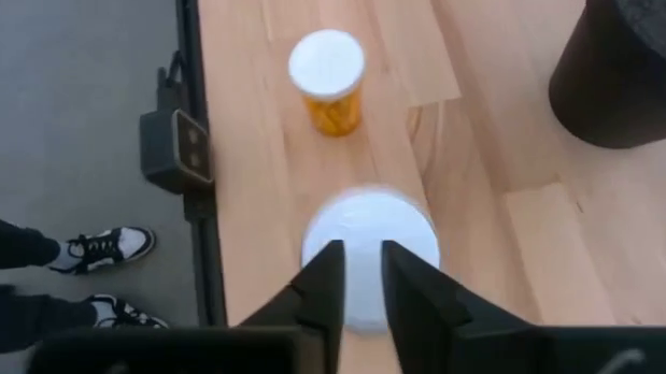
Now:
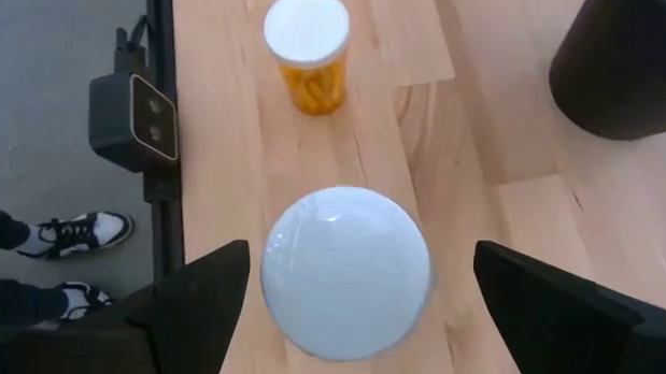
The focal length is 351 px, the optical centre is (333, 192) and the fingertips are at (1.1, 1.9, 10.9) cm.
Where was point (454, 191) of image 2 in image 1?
[464, 201]
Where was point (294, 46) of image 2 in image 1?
[316, 81]
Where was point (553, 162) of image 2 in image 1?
[555, 172]
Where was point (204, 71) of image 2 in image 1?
[232, 100]
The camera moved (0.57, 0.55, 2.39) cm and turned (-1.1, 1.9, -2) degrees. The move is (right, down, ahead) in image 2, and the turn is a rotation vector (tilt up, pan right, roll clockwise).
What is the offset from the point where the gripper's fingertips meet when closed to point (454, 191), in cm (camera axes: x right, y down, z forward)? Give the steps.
Match in image 1: (464, 201)
Lens distortion: small
Without the rotation = (464, 201) rotated by (1.1, -1.9, 2) degrees = (451, 199)
Disparity in y = 199 - 191 = 8 px, too small to triangulate
Depth by eye: about 22.1 cm
Right of the camera = (x - centre x) * depth / focal length = (454 - 333) * 22.1 / 351 = 7.6 cm
Down from the camera = (y - centre y) * depth / focal length = (191 - 192) * 22.1 / 351 = -0.1 cm
From the fingertips = (right, down, depth) - fingertips = (7.6, -0.1, 22.1) - (1.1, 1.9, 10.9) = (6.5, -2.0, 11.2) cm
Would closing now pinch that exact spot? no
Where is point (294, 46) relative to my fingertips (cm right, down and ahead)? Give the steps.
Match in image 1: (316, 81)
Lens distortion: small
Without the rotation = (316, 81) rotated by (1.1, -1.9, 2) degrees = (308, 73)
Disparity in y = 73 - 46 = 27 px
Pixels from centre = 73 - 192 = -119 px
Depth = (focal length * move down - pixels from centre * move ahead) / disparity = (351 * 0.55 - (-119) * 2.39) / 27 = (193.05 - (-284.41)) / 27 = 477.46 / 27 = 17.7 cm
Right of the camera = (x - centre x) * depth / focal length = (294 - 333) * 17.7 / 351 = -2.0 cm
Down from the camera = (y - centre y) * depth / focal length = (46 - 192) * 17.7 / 351 = -7.4 cm
From the fingertips = (right, down, depth) - fingertips = (-2.0, -7.4, 17.7) - (1.1, 1.9, 10.9) = (-3.1, -9.3, 6.8) cm
Would closing now pinch that exact spot? no
